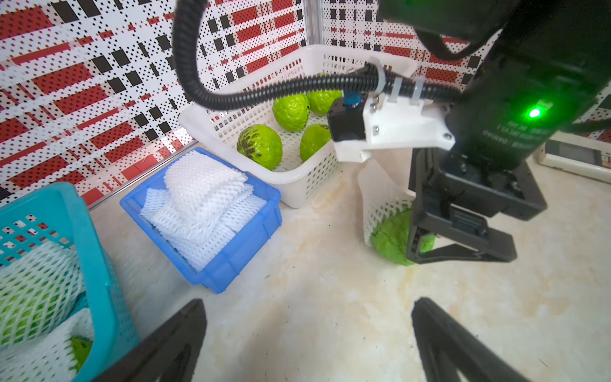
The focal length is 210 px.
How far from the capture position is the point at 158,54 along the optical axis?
1.368 ft

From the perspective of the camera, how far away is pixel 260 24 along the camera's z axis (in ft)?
1.760

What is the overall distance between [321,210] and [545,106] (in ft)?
0.810

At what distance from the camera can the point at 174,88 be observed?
461mm

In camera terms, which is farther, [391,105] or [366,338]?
[366,338]

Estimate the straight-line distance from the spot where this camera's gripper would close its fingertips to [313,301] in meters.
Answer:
0.162

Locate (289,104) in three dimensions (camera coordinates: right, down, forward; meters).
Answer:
(-0.037, -0.148, 0.403)

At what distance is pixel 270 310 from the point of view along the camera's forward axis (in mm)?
241

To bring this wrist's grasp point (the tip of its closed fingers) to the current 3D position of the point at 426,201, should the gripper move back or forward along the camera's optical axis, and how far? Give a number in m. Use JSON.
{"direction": "forward", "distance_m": 0.047}

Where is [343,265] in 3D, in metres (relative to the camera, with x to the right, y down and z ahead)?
(0.043, 0.088, 0.264)

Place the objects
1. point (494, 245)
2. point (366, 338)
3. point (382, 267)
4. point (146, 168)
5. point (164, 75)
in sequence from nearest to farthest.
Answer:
point (494, 245) < point (366, 338) < point (382, 267) < point (164, 75) < point (146, 168)

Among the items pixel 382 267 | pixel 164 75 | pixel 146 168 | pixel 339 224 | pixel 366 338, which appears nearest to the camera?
pixel 366 338

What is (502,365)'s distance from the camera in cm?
6.1

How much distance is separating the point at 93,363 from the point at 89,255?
93mm

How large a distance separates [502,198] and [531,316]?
17.6 centimetres

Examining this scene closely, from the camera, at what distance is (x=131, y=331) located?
0.220 metres

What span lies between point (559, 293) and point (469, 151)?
0.214 m

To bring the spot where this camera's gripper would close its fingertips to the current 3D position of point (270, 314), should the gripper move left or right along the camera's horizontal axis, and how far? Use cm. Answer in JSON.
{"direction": "left", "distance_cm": 4.3}

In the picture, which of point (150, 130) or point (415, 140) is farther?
point (150, 130)

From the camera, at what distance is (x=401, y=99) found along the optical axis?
0.468 ft

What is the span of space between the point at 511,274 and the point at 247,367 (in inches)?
11.62

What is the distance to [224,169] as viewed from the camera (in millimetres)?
240

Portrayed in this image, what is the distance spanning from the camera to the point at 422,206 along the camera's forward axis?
0.460 ft

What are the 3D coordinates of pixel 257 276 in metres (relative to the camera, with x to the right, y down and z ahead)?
(-0.064, 0.102, 0.268)

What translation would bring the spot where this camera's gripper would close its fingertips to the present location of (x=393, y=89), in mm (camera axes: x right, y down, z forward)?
(54, -109, 41)

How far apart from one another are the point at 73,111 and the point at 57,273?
0.269 m

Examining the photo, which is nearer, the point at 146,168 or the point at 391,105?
the point at 391,105
